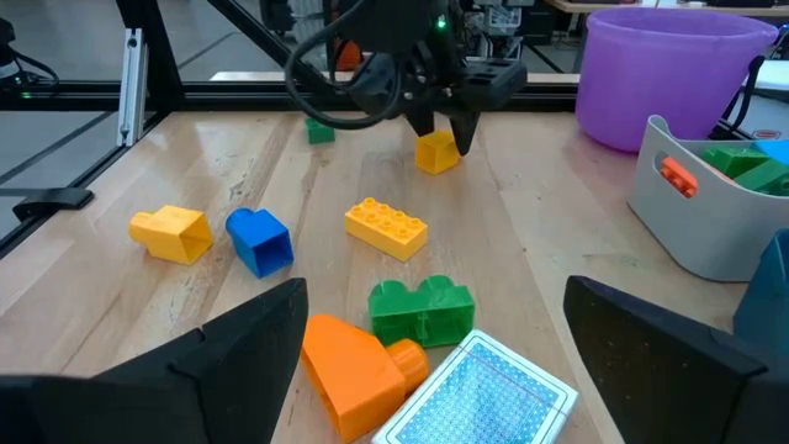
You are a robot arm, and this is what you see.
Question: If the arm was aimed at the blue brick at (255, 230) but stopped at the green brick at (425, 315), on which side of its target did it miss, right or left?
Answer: right

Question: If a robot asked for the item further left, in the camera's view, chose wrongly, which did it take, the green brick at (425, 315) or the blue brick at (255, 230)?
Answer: the green brick

